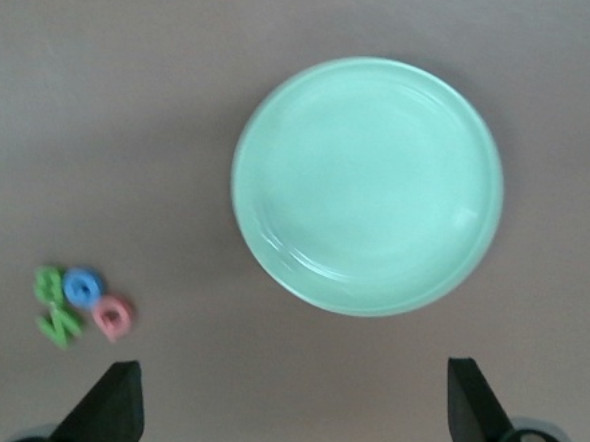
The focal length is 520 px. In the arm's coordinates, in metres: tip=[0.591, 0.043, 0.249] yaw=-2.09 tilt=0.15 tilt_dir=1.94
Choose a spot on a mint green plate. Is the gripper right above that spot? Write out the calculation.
Mint green plate: pixel (366, 184)
Going straight down, the gripper lands at: (341, 182)
Gap right in the image ≈ 0.019 m
Gap up in the image ≈ -0.002 m
Image right, in the arm's axes = (cos(yaw), sin(yaw)) = (cos(-2.09), sin(-2.09)) = (-0.496, -0.868)
Image up, in the arm's axes = (-sin(yaw), cos(yaw)) = (0.868, -0.496)
Move = gap right × image right + gap up × image up = 0.019 × (-0.496, -0.868) + (-0.002) × (0.868, -0.496) = (-0.011, -0.015) m
Goal = tip + move = (0.591, 0.043) + (-0.011, -0.015) = (0.580, 0.028) m
Length of the move = √((-0.011)² + (-0.015)²) = 0.019 m
Lined up (within 0.02 m)? 0.019 < 0.02, so yes
